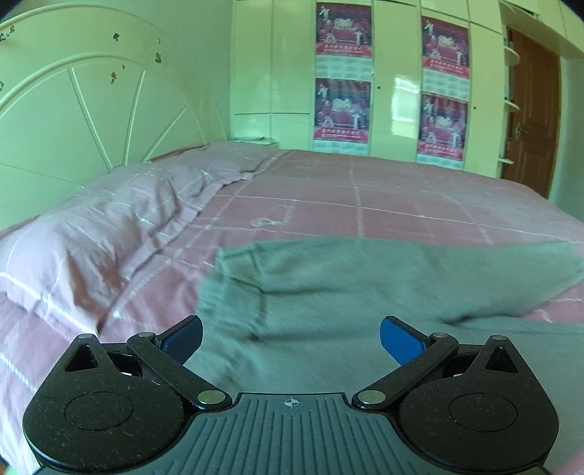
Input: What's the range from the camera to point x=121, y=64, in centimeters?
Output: 63.8 cm
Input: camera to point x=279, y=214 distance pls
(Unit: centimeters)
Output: 59.1 cm
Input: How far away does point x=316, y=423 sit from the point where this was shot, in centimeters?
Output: 5.4 cm
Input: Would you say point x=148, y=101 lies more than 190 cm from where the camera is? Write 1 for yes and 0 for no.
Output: 0
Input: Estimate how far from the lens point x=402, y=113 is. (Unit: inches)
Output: 64.2 in
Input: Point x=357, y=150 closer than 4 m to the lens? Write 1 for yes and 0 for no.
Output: 1
